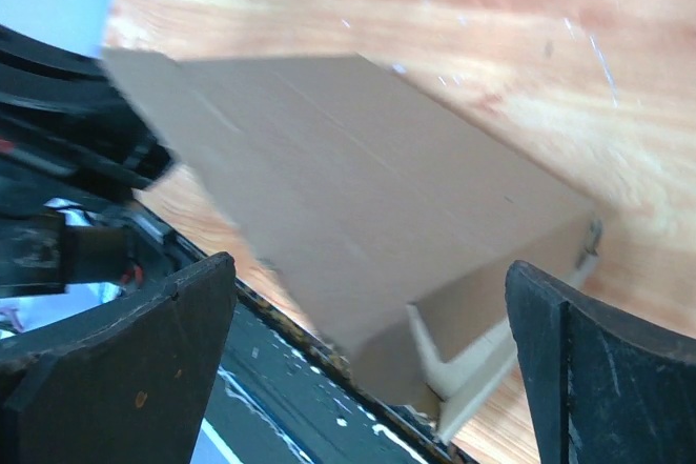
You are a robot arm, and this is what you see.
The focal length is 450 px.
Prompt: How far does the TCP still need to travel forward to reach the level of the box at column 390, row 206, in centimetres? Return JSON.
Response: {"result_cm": 4}

